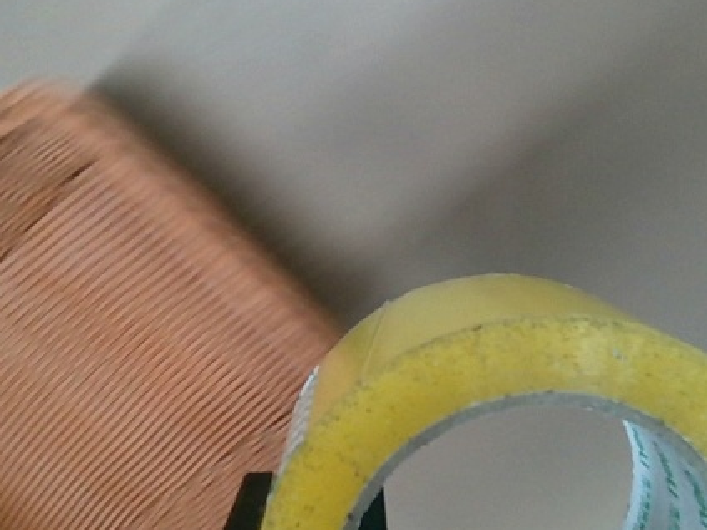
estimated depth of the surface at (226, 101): 30 centimetres
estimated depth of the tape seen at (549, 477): 37 centimetres
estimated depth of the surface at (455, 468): 37 centimetres
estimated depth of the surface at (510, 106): 29 centimetres
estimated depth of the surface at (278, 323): 28 centimetres
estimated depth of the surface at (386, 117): 30 centimetres
